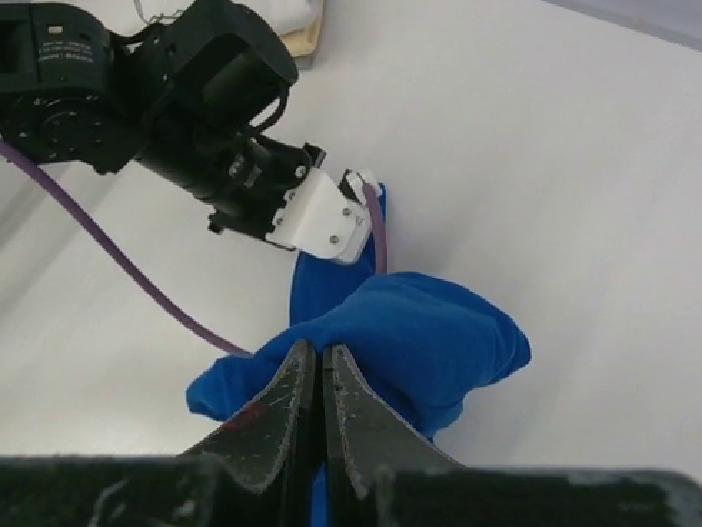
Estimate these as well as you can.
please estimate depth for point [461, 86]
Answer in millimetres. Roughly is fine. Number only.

575

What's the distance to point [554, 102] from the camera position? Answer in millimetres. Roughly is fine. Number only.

549

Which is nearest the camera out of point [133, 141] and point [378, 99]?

point [133, 141]

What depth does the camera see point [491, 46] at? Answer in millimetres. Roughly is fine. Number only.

587

